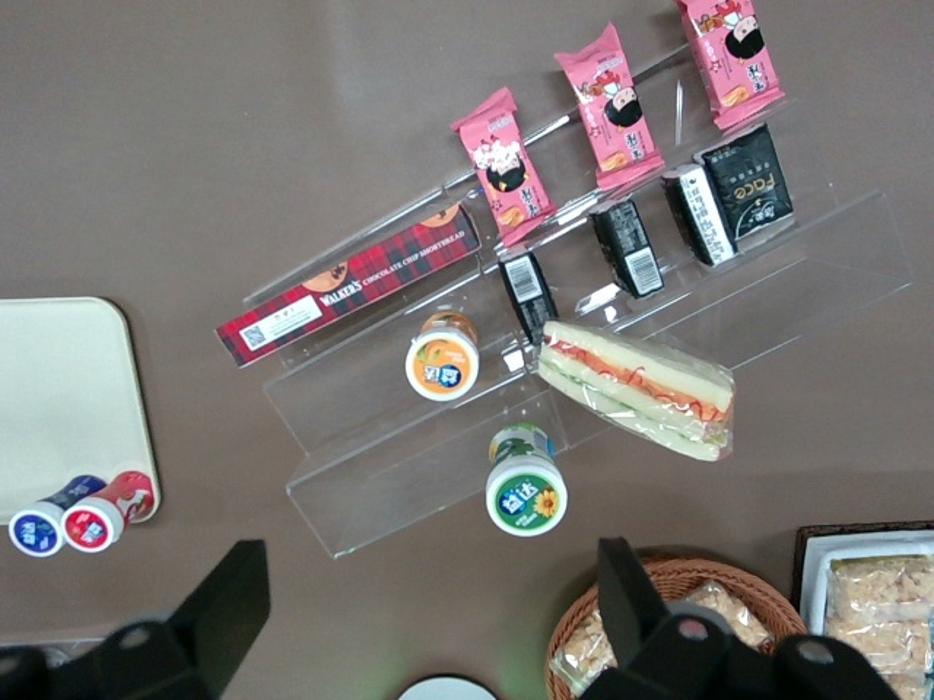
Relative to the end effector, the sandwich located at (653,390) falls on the right.
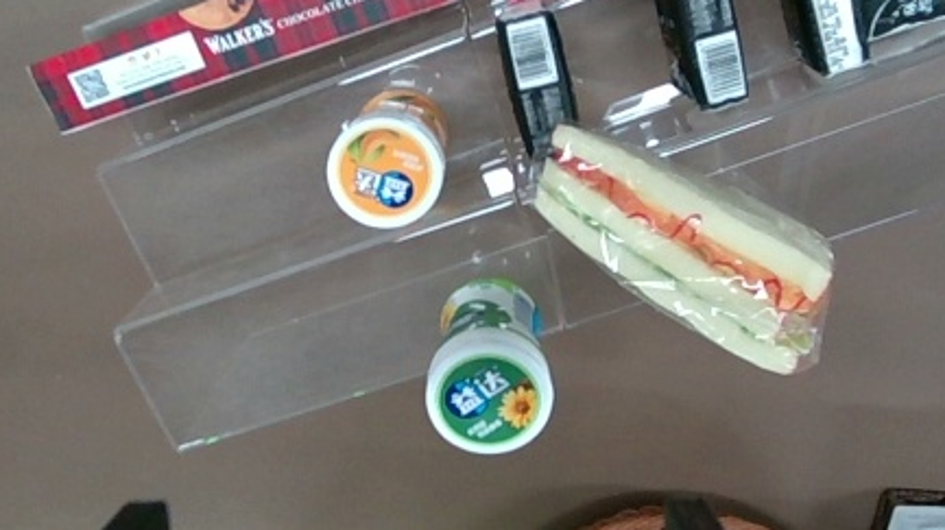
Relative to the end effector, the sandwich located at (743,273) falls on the right.
